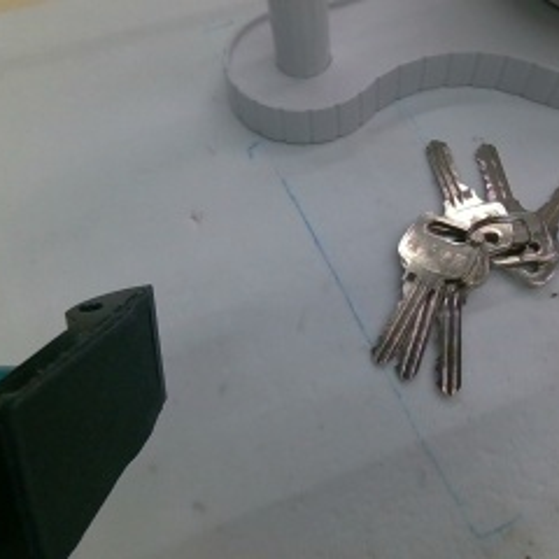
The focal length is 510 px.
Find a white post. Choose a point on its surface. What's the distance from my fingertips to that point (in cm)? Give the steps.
Where the fingertips would meet: pixel (395, 313), depth ≈ 11.4 cm
White post: pixel (294, 57), depth ≈ 17.8 cm
Forward = object depth - fingertip depth = 17.8 - 11.4 = 6.4 cm
Right of the fingertips ≈ -3.0 cm
Down from the fingertips ≈ -8.6 cm
Total distance = √(forward² + right² + down²) = √(6.4² + (-3.0)² + (-8.6)²) = 11.1 cm
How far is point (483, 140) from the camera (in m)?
0.191
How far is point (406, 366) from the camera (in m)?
0.150
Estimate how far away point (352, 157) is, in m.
0.186
